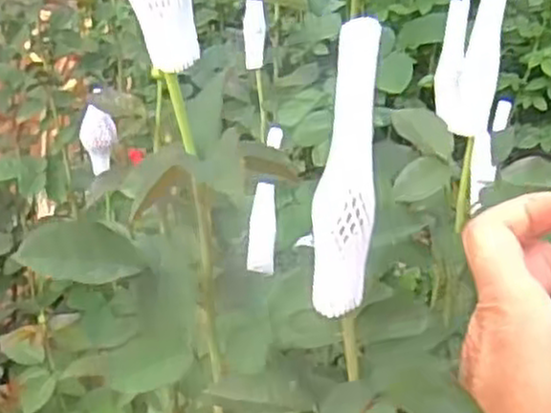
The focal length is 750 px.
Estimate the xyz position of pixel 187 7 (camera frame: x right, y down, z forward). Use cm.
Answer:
(-3.4, -7.7, 28.8)

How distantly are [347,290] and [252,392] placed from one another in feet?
0.276

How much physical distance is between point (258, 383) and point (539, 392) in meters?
0.114

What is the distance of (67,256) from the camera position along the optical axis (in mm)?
310

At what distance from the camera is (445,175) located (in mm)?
424

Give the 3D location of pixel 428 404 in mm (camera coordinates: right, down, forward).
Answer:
(52, 67, 256)

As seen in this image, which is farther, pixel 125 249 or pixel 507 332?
pixel 125 249

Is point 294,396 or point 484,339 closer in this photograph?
point 484,339

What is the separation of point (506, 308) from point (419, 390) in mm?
46

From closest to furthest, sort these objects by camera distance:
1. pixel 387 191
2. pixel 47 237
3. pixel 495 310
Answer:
pixel 495 310 < pixel 47 237 < pixel 387 191

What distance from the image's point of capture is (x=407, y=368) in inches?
10.50

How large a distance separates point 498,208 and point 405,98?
1.133 ft

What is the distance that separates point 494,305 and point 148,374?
0.641 ft

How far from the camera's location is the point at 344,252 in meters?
0.255

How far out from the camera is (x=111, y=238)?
1.076 ft

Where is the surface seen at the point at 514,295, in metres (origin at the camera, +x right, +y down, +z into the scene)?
(0.086, 0.032, 0.275)

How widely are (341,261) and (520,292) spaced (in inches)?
2.80

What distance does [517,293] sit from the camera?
0.902 feet

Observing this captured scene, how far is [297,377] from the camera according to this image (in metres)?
0.313

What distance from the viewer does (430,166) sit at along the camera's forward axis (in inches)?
16.85

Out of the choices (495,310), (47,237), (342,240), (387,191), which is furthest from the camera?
(387,191)

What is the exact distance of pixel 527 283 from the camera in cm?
27.9

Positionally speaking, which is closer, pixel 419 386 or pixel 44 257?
pixel 419 386
